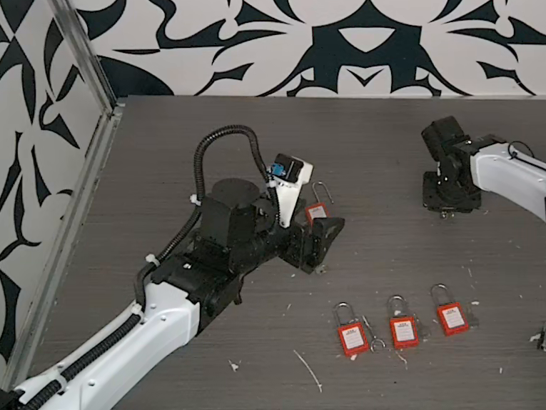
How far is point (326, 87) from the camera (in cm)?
128.1
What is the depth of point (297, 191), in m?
0.72
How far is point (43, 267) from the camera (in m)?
1.03
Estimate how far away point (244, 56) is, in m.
1.20
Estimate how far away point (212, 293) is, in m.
0.60
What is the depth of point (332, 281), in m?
0.96
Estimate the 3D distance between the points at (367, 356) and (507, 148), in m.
0.40
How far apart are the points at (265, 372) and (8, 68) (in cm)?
67.1
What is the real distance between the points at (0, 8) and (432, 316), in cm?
89.0
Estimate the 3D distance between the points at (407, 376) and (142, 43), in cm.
85.2
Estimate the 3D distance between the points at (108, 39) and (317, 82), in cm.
46.3
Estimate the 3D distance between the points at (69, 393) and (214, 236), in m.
0.22
